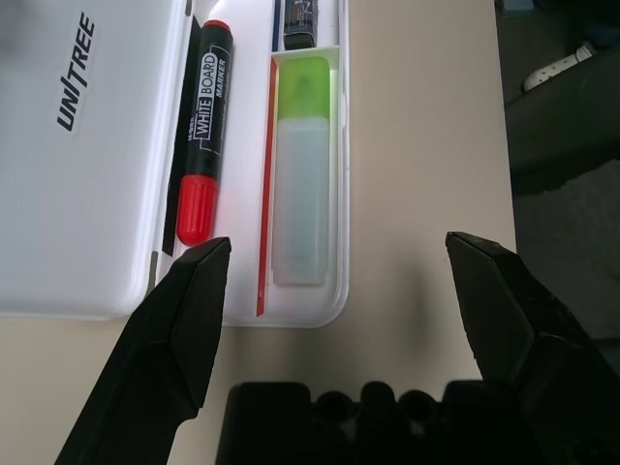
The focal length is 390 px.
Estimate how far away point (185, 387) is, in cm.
8.5
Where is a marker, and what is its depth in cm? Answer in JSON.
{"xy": [199, 183], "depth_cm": 18.1}
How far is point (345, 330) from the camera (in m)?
0.165
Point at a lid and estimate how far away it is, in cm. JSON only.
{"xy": [89, 67], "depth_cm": 16.2}
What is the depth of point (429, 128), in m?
0.185
